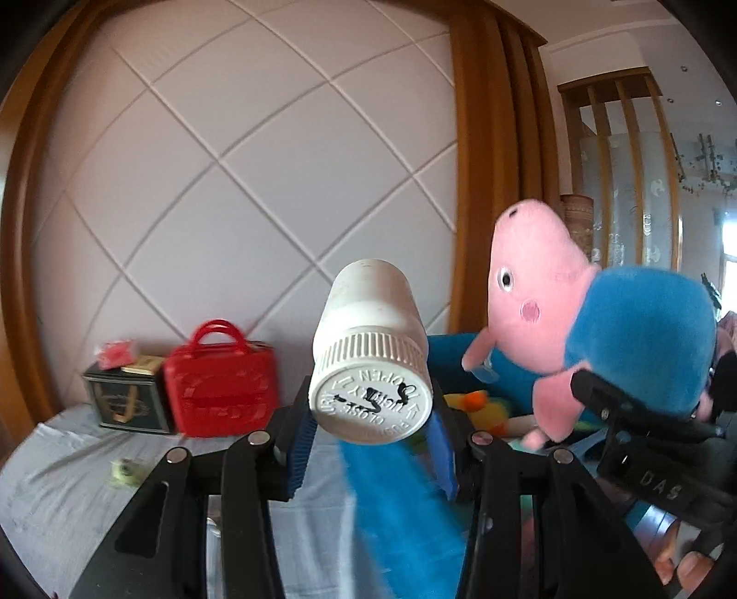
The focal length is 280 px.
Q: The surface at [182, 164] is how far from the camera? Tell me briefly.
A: I'd say 594 millimeters.
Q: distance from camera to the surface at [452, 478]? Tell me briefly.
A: Estimated at 69 millimeters.
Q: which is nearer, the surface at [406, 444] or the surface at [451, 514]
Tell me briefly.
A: That's the surface at [451, 514].
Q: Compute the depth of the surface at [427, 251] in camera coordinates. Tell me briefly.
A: 907 millimeters, roughly.
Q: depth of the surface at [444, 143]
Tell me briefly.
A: Maybe 841 millimeters.
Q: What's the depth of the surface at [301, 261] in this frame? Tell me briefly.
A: 778 millimeters from the camera.
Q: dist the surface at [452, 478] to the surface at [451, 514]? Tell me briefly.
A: I'd say 143 millimeters.
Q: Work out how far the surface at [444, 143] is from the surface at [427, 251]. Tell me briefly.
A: Estimated: 405 millimeters.
